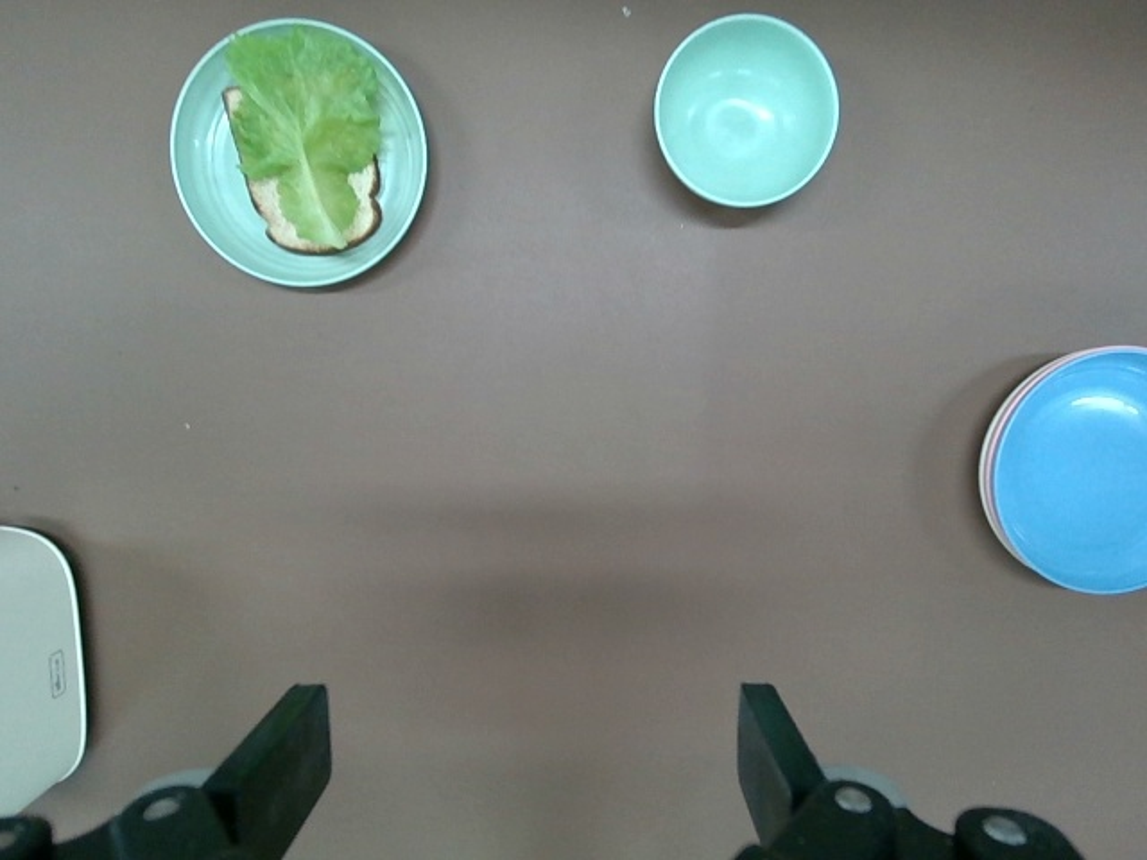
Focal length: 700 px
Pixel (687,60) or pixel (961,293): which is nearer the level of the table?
pixel (961,293)
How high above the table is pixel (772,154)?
about 1.8 cm
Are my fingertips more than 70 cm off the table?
no
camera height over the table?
about 57.7 cm
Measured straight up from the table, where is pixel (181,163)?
about 1.7 cm
